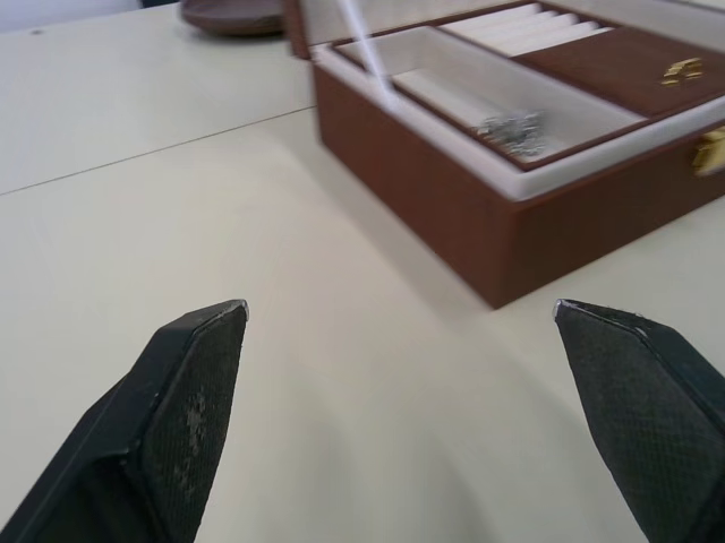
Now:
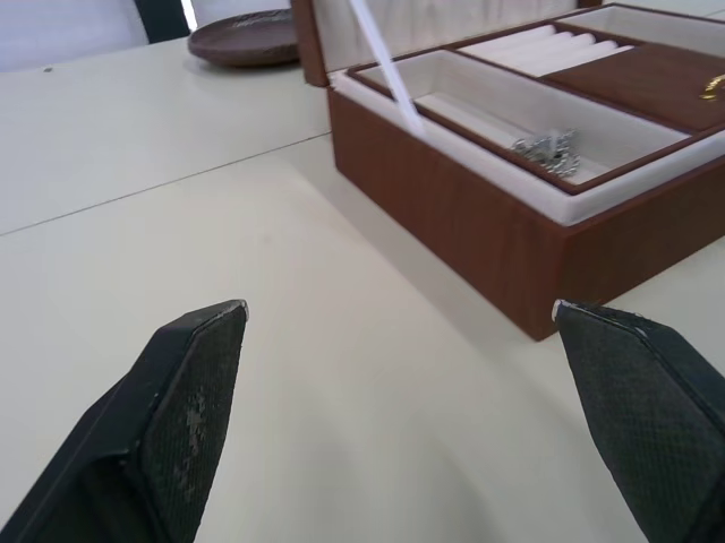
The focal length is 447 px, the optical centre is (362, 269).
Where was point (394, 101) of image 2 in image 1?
[372, 77]
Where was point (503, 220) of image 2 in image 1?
[464, 194]
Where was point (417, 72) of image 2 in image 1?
[399, 48]
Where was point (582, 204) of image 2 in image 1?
[533, 181]
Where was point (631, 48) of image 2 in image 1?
[607, 30]
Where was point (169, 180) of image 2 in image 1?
[156, 149]
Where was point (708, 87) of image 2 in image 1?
[668, 72]
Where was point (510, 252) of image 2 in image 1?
[469, 226]
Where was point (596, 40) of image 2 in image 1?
[578, 20]
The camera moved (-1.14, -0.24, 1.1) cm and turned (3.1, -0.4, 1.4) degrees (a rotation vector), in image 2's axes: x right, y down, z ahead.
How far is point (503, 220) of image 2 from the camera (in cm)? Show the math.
In image 1: (464, 194)
Lens distortion: small
With the camera's turn undone = (464, 194) rotated by (-3.1, 0.4, -1.4) degrees = (465, 216)
Shift in x = 465 - 503 = -38 px
Pixels from centre = 465 - 362 = 103 px
Depth = (focal length * move right - pixels from centre * move ahead) / shift = (447 * (-1.14) - 103 * 1.1) / (-38) = (-509.58 - 113.3) / (-38) = -622.88 / (-38) = 16.4 cm
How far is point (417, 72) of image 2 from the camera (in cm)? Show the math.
In image 1: (399, 48)
Lens distortion: small
With the camera's turn undone = (399, 48) rotated by (-3.1, 0.4, -1.4) degrees = (396, 76)
Shift in x = 396 - 417 = -21 px
Pixels from centre = 396 - 362 = 34 px
Depth = (focal length * move right - pixels from centre * move ahead) / shift = (447 * (-1.14) - 34 * 1.1) / (-21) = (-509.58 - 37.4) / (-21) = -546.98 / (-21) = 26.0 cm
